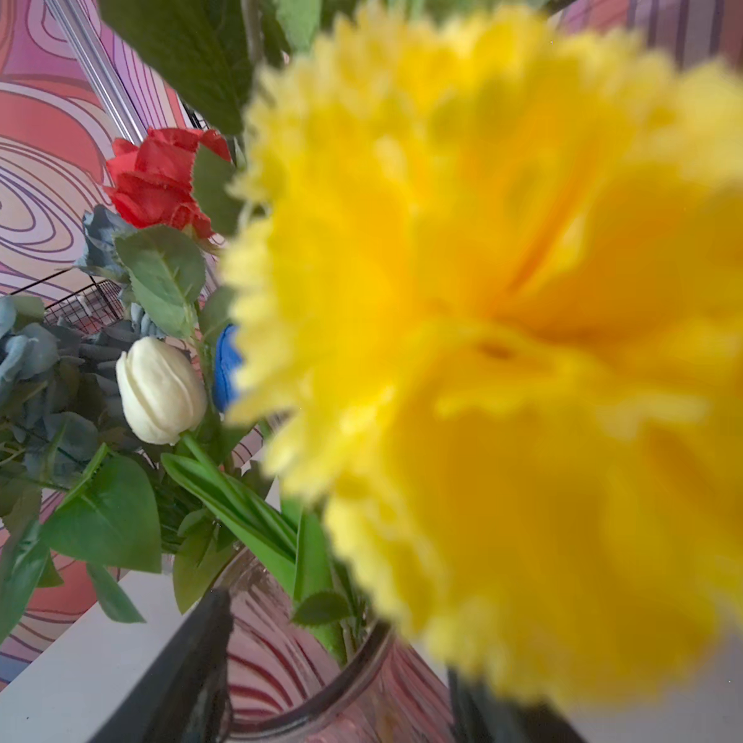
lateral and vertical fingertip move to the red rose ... left: 9.8 cm; up: 6.8 cm
